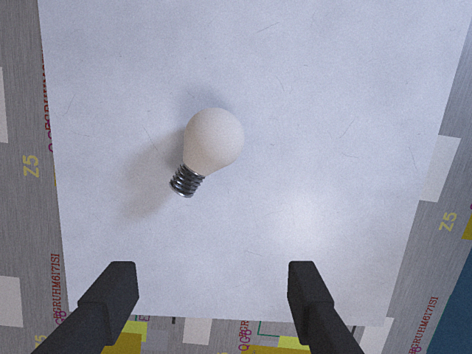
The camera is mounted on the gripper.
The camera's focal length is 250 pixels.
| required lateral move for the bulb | Left. |
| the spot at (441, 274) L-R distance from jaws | Right: 9.9 inches. |
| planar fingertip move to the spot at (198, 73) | Left: 1.0 inches / up: 4.1 inches. |
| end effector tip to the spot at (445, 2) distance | 11.9 inches. |
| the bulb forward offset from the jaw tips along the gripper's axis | 4.2 inches. |
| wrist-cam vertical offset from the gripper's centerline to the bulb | Up: 1.6 inches. |
